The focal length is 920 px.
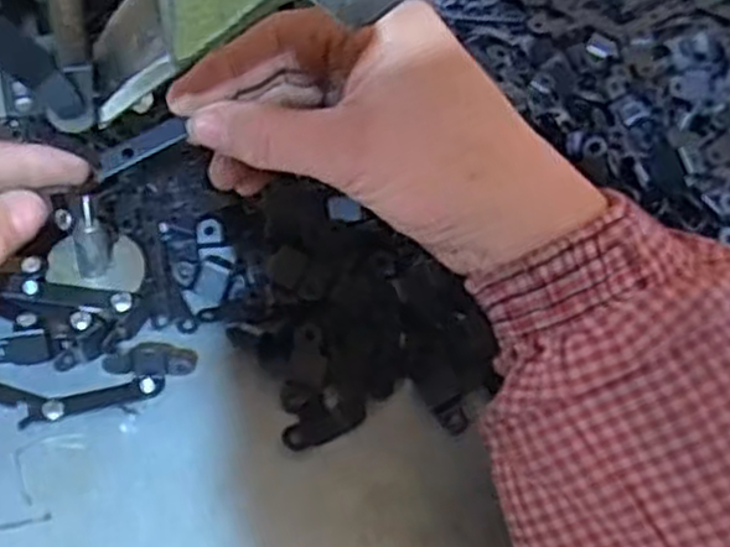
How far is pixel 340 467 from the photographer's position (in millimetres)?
351

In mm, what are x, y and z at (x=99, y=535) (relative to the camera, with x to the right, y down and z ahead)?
(-93, 93, 318)

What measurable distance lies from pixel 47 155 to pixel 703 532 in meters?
0.24

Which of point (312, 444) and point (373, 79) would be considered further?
point (312, 444)

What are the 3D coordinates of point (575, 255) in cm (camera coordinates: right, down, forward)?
(6.1, -0.6, 29.0)

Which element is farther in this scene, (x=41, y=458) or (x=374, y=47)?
(x=41, y=458)

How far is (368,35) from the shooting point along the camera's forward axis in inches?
11.61

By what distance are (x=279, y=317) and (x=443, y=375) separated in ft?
0.22

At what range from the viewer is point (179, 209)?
1.282 feet

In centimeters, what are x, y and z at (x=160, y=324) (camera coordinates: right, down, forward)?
(-8.4, 2.1, 36.9)

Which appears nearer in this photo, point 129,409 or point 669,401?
point 669,401

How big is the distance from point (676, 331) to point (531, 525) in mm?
77

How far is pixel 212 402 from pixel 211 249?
0.219ft

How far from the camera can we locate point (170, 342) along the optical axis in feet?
1.20

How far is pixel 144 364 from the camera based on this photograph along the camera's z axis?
0.35 metres

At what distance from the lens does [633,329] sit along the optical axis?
0.28 metres

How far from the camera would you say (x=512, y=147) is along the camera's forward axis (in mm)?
301

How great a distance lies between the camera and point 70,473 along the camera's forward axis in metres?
0.33

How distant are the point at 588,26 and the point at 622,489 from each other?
26.6 cm

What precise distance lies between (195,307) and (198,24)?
6.81 inches

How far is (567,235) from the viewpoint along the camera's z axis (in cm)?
29.1
